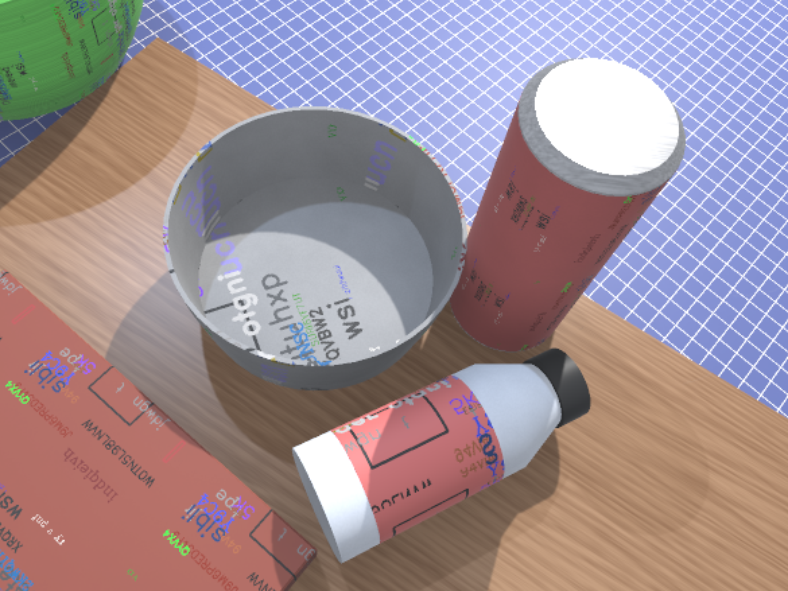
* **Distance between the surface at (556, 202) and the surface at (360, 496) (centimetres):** 11.9 centimetres
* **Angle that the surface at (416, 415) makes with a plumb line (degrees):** 63 degrees
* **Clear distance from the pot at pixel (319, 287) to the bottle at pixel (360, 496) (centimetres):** 1.5 centimetres
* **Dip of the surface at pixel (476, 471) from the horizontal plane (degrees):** 50 degrees
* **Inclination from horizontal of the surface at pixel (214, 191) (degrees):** 81 degrees
